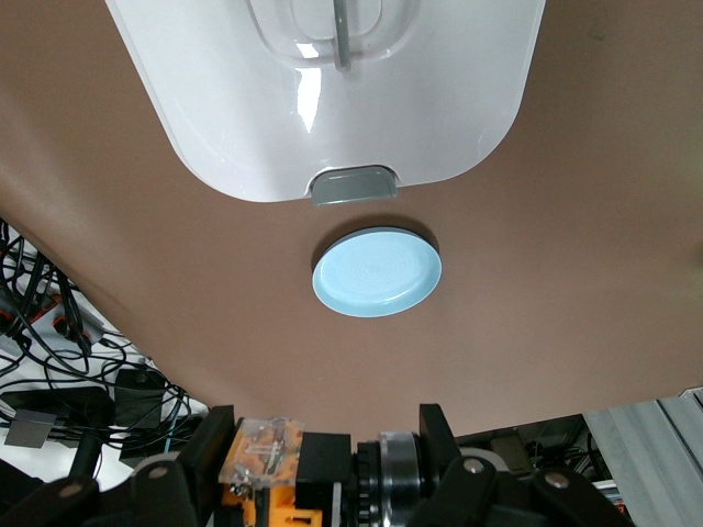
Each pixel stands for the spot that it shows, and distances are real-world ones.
**What's the distance between pixel (185,54) and pixel (344,42)?**
approx 9.2 cm

**From where the camera stands, is pixel (673,360) or pixel (383,233) closer?**
Pixel (383,233), I think.

**Less than 70 cm between the lens and pixel (669,71)? (Y/N)**
Y.

**Estimate the real-world distance between pixel (383,233) and pixel (677,172).**
Somewhere around 39.2 cm.

